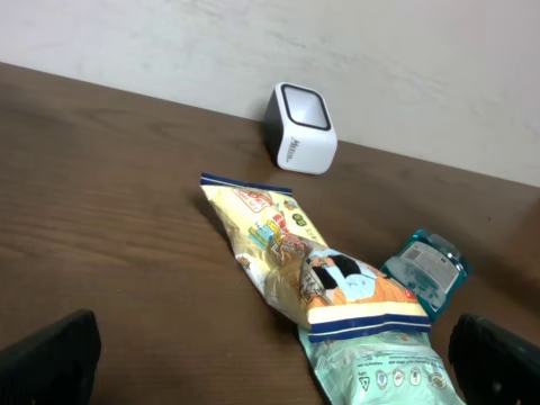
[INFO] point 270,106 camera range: 550mm
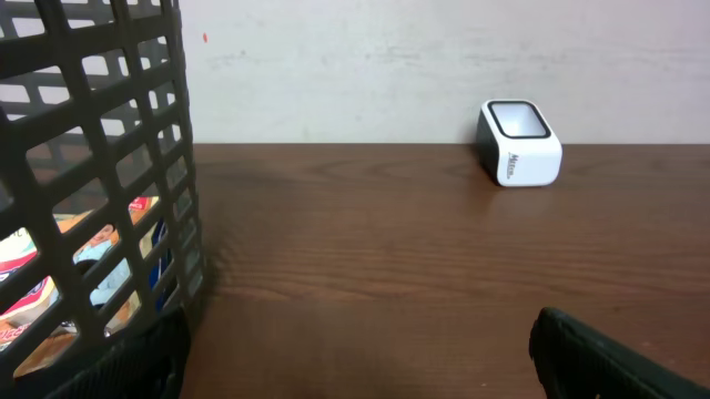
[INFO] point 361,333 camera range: 291mm
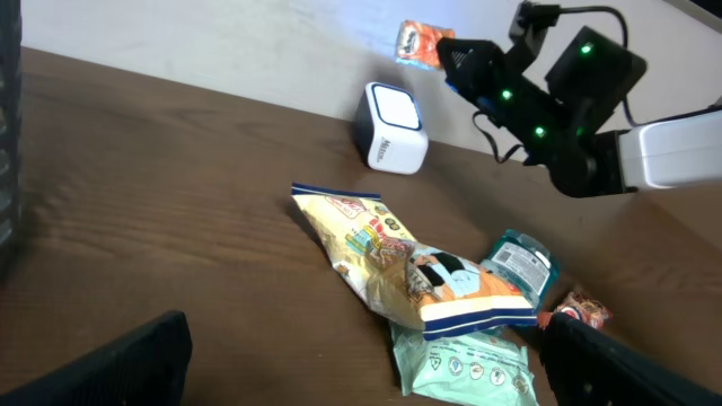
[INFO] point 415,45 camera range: 478mm
